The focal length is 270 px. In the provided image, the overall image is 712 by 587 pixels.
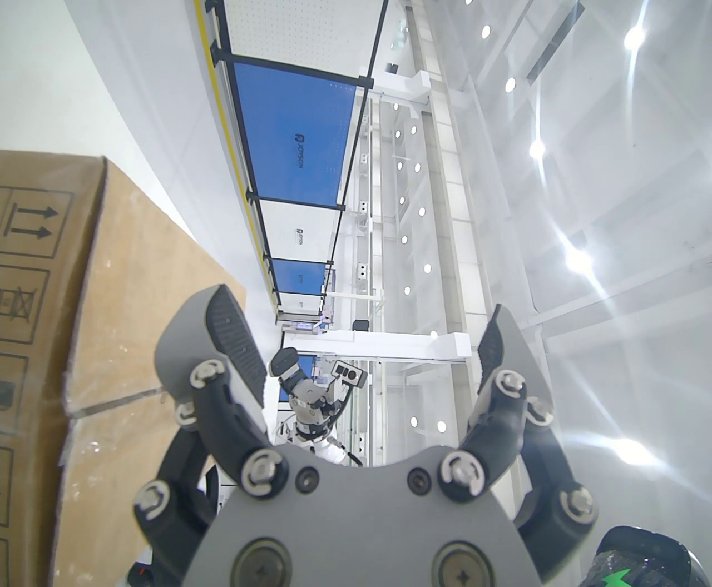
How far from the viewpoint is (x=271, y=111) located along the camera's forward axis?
2.169m

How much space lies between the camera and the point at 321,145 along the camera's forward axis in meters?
2.465

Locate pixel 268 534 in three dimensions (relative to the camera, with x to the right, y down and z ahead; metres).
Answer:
(-0.018, 0.046, 0.048)

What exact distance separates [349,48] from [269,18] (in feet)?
1.775

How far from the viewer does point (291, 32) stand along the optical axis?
1.676m

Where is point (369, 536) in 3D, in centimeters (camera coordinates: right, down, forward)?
(0.1, 4.6, 4.8)

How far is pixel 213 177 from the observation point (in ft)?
6.863

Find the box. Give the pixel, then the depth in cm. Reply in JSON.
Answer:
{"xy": [83, 311], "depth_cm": 12.7}

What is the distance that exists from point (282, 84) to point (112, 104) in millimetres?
2201

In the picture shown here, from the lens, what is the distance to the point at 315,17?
5.252 ft

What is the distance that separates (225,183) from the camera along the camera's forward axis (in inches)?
92.97

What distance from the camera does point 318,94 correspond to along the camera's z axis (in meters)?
2.048

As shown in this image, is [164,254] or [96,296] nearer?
[96,296]

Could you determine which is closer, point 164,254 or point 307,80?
point 164,254

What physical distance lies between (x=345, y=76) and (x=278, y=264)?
3155mm

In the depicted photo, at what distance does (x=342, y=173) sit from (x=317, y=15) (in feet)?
4.266

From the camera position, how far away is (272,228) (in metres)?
3.639

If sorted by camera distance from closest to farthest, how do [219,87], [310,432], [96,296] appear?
[96,296], [310,432], [219,87]
